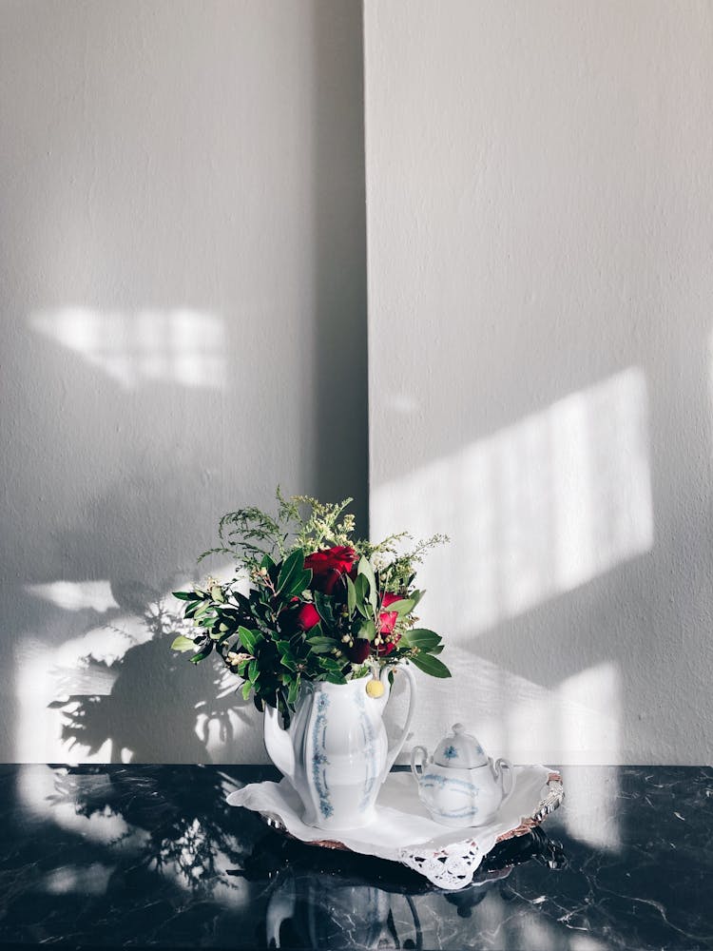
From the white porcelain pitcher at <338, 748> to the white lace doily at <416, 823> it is 0.16m.
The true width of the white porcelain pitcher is 0.17m.
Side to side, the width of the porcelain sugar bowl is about 0.13m.
